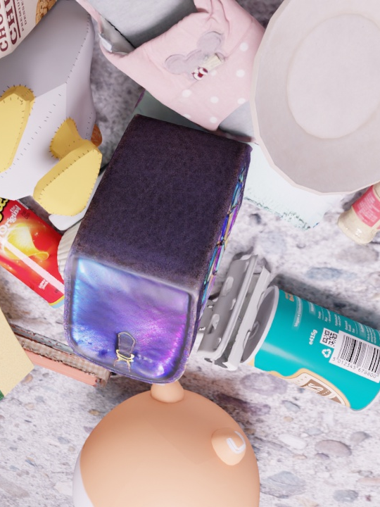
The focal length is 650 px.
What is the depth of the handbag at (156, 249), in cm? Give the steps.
Opposite edges: (188, 128), (108, 369)
Actual size ≈ 25.1 cm
Size in the image = √((188 - 108)² + (369 - 128)²) = 254 px
Depth = focal length × actual size / size in the image = 650 × 25.1 / 254 = 64.2 cm
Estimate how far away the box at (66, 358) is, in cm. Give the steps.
Opposite edges: (16, 338), (111, 374)
Actual size ≈ 15.5 cm
Size in the image = √((111 - 16)² + (374 - 338)²) = 102 px
Depth = focal length × actual size / size in the image = 650 × 15.5 / 102 = 98.8 cm
